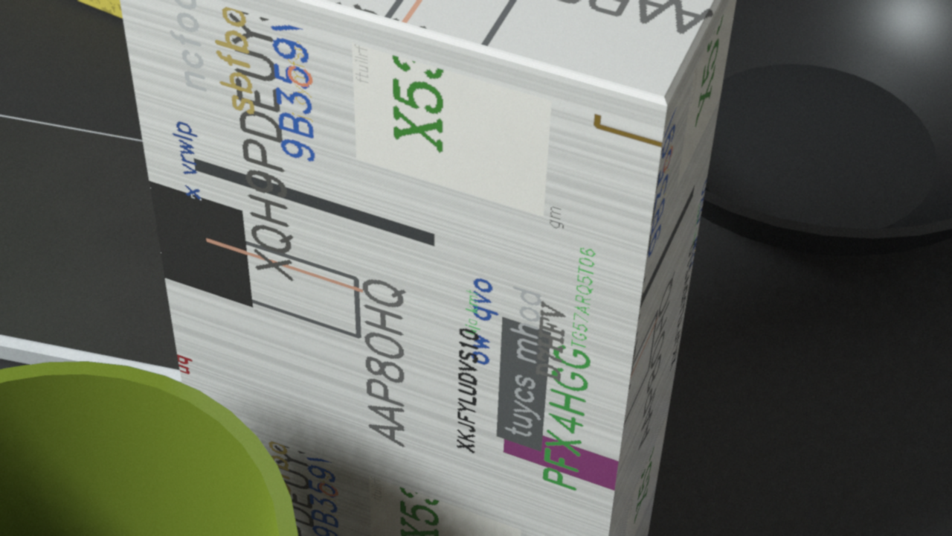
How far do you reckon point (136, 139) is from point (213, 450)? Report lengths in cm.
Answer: ~17.9 centimeters
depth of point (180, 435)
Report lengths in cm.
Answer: ~30.8 centimeters
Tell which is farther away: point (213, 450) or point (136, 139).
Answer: Point (136, 139)
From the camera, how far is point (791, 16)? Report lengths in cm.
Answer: ~50.0 centimeters
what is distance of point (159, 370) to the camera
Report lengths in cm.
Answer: ~41.2 centimeters
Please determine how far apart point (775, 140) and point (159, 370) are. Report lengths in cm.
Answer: ~17.9 centimeters
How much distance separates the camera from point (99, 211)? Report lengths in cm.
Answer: ~44.6 centimeters
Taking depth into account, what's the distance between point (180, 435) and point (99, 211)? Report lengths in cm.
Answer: ~15.1 centimeters
